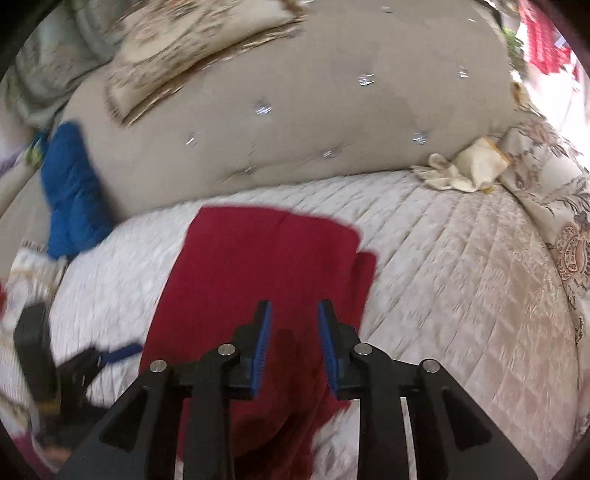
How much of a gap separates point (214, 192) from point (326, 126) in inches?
10.16

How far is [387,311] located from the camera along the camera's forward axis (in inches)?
7.44

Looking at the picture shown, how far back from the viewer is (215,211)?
24.6cm

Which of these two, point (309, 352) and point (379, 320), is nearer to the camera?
point (309, 352)

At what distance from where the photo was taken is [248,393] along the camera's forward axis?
6.1 centimetres

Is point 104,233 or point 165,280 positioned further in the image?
point 104,233

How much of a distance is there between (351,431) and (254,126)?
1.324 ft

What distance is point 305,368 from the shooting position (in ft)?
0.402

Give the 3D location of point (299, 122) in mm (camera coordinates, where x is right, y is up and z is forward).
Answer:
(6, 190, 308)

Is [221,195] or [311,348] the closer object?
[311,348]

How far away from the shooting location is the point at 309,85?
0.880 feet

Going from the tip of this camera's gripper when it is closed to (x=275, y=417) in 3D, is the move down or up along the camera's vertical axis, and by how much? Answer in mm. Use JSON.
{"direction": "down", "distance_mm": 67}

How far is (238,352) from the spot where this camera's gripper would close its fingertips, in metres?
0.060

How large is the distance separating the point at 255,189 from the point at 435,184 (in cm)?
31.1

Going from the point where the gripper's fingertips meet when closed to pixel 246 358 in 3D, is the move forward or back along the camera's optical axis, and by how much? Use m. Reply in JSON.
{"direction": "back", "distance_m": 0.058}

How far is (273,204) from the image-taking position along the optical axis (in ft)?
1.162

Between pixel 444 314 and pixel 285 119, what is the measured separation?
32.9 cm

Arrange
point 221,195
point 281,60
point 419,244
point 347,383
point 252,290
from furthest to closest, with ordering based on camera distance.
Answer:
point 221,195 > point 281,60 > point 419,244 > point 252,290 > point 347,383

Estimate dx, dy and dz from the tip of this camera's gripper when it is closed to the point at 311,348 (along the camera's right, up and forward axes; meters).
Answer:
(0.008, -0.026, 0.000)

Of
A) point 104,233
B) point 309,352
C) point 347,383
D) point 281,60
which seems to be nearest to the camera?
point 347,383

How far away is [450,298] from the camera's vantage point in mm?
174

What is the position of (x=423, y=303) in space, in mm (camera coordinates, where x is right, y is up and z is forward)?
(118, -52, 181)

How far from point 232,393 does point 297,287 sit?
0.102 metres

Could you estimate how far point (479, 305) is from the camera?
158 millimetres

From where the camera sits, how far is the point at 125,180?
48.6 cm

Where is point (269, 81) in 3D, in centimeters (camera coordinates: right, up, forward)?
(-3.9, 25.1, 27.5)

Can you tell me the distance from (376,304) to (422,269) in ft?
0.202
